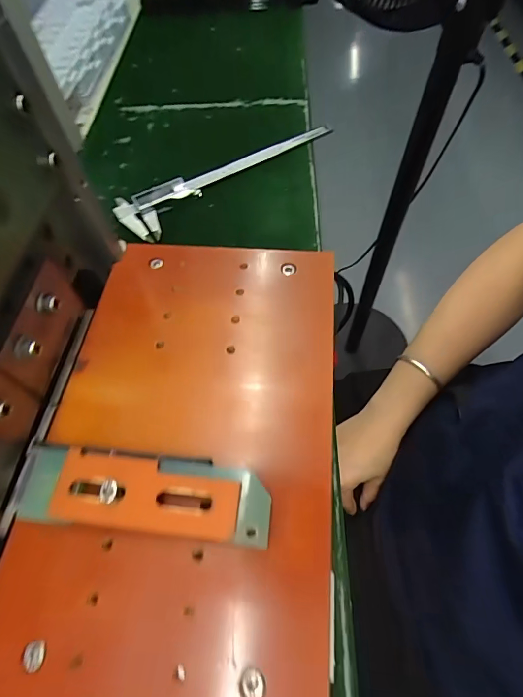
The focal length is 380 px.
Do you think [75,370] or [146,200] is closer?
[75,370]

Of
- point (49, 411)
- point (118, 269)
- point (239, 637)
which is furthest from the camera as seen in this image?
point (118, 269)

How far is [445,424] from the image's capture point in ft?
1.154

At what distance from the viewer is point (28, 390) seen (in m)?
0.183

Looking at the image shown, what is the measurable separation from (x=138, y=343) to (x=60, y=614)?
126 millimetres

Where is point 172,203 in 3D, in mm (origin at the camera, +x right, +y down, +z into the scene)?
(-98, -160, 423)

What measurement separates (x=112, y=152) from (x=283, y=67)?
406 mm

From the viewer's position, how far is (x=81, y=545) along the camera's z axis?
16.5cm

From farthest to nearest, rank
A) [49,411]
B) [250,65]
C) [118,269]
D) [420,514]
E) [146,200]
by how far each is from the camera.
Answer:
[250,65]
[146,200]
[420,514]
[118,269]
[49,411]

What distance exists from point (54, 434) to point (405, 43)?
67.7 cm

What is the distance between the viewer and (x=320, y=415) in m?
0.193

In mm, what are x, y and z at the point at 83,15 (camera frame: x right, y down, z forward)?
(-276, -518, 597)

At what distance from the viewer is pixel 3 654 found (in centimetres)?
14.8

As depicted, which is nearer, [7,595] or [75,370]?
[7,595]

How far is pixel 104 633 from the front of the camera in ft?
0.498

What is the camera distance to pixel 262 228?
430mm

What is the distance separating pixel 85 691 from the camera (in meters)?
0.142

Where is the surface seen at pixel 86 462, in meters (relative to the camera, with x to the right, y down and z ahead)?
(-0.078, 0.051, 0.171)

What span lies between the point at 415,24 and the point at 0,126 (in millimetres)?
579

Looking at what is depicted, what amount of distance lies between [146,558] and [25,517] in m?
0.055

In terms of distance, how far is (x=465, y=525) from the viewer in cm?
24.3

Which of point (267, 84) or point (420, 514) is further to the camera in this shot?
point (267, 84)
